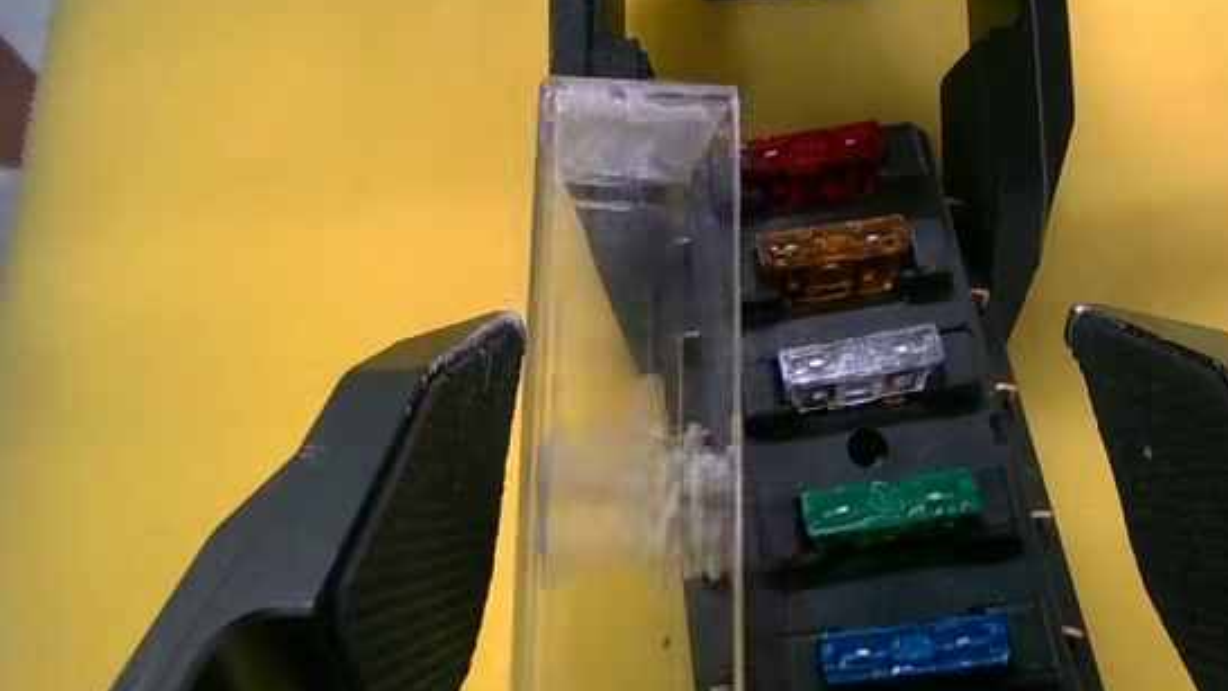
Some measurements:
Give me the longest visible dimension of the teal fuse at <862, 514>. Give it in cm. Just the number.

2

